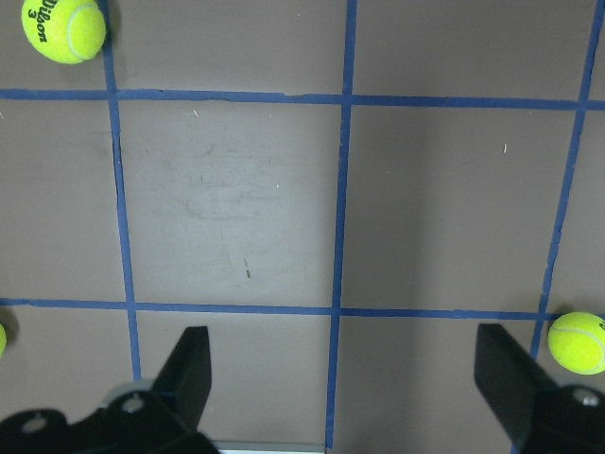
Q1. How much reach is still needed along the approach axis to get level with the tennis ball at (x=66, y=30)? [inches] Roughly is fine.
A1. 10 in

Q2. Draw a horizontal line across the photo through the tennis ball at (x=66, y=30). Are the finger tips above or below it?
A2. Below

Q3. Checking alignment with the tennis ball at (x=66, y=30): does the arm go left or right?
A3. Left

